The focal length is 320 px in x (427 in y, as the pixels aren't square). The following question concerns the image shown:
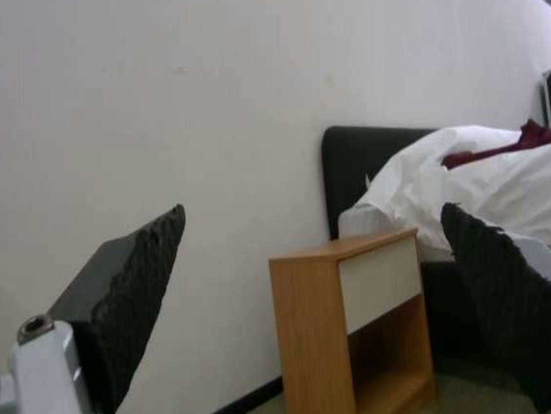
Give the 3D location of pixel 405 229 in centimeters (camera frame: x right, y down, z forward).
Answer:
(41.1, 5.2, 97.9)

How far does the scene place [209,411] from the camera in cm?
107.9

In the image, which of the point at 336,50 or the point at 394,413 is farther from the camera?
the point at 336,50

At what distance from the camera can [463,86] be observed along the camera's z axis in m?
2.275

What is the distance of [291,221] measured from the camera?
4.410 feet

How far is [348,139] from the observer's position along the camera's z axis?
4.947 ft

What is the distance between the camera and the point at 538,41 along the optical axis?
3317mm

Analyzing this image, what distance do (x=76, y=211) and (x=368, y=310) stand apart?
0.844m

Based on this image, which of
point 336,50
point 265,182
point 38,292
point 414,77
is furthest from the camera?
point 414,77

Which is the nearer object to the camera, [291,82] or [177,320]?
[177,320]

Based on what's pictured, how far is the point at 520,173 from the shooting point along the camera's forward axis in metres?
0.822

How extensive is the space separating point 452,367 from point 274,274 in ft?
2.323

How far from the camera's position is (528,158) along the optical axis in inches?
32.57

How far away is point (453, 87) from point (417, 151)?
50.99 inches

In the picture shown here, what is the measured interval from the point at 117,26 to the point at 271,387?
108.5 cm

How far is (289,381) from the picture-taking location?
3.181 ft

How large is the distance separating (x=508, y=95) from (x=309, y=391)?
295.5 centimetres

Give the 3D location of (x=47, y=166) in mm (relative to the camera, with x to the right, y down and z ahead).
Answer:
(-629, -84, 904)

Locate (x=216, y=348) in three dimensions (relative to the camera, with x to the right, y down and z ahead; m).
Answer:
(-0.206, 0.374, 1.116)

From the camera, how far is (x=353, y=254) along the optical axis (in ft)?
2.621

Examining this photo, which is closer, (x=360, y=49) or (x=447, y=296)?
(x=447, y=296)

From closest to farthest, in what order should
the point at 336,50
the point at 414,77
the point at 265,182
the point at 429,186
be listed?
the point at 429,186
the point at 265,182
the point at 336,50
the point at 414,77

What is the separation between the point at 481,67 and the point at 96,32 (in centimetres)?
267.6
